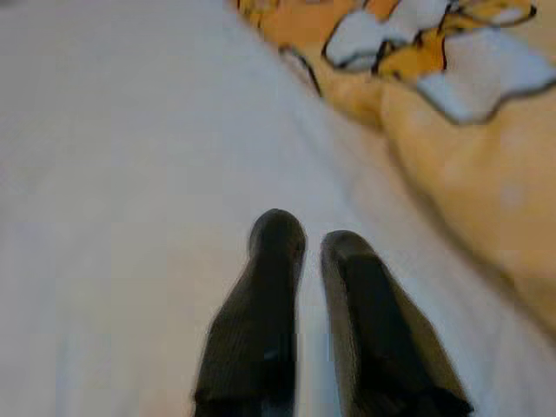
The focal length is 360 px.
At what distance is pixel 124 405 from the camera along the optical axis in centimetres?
16.1

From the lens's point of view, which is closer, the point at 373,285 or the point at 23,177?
the point at 373,285

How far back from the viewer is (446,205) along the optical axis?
0.582 ft

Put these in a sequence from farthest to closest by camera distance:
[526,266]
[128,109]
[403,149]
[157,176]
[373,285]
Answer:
[128,109], [157,176], [403,149], [526,266], [373,285]

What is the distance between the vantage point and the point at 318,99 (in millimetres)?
287

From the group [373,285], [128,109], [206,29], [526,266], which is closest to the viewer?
[373,285]

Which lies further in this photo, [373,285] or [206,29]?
[206,29]

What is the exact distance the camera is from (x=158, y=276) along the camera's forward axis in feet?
0.67

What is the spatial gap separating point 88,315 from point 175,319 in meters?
0.05

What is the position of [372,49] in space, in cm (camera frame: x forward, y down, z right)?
(29.1, -13.3, 7.5)

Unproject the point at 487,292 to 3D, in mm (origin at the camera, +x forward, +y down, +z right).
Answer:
(165, 38, 97)

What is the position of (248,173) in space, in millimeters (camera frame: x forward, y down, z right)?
(247, -26, -23)

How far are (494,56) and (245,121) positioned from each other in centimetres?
18.0

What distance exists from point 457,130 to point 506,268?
0.07 m

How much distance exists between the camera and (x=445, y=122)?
19.1 centimetres

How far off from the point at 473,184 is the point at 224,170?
6.25 inches

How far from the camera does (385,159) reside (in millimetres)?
229

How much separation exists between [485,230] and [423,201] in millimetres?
44

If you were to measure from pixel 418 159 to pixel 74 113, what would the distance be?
331 mm

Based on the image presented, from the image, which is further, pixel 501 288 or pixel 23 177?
pixel 23 177

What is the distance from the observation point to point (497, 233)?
158mm

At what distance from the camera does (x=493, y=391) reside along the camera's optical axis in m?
0.14

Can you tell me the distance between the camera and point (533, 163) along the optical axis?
0.499ft
